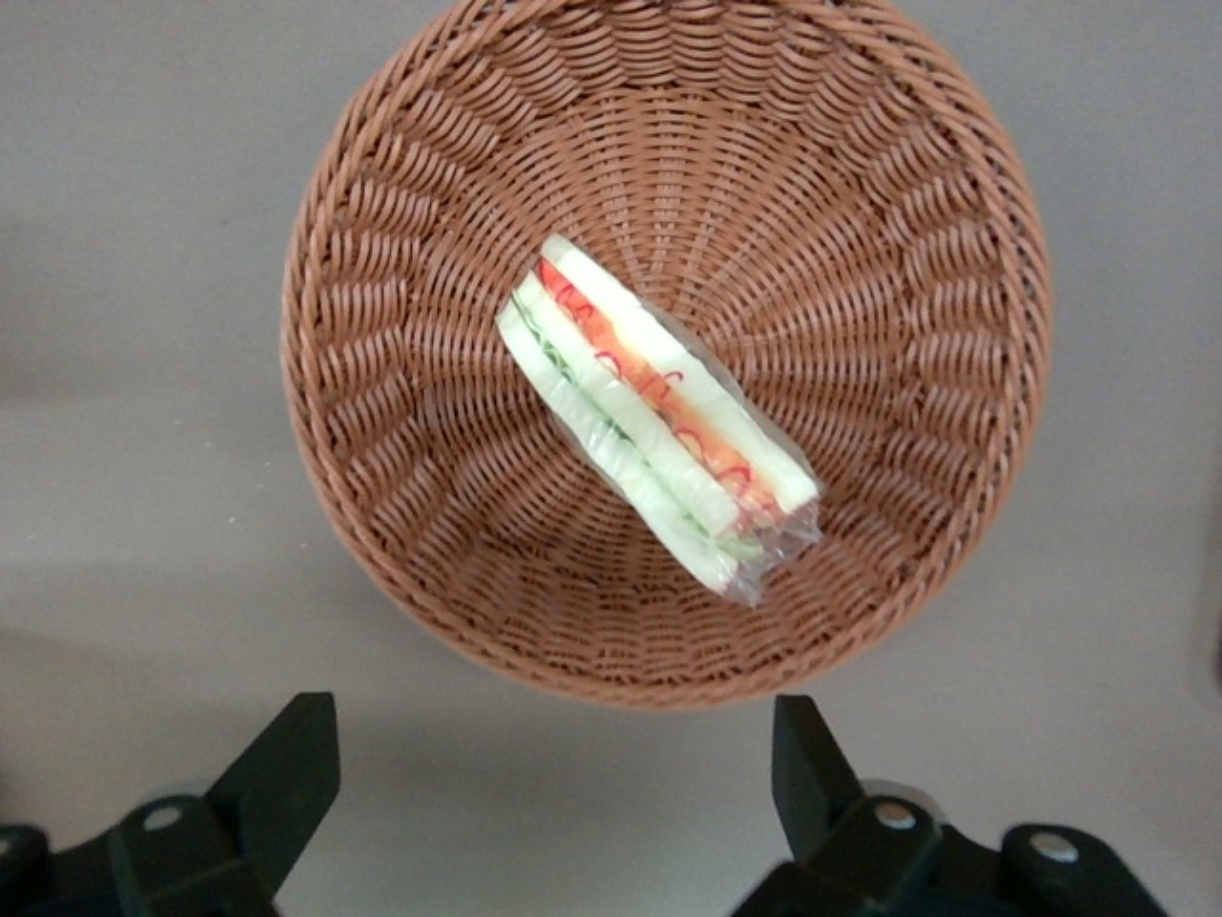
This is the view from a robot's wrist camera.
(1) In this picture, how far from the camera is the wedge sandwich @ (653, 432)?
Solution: It's roughly 242 millimetres from the lens.
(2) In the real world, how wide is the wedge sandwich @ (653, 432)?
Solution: 53 millimetres, roughly.
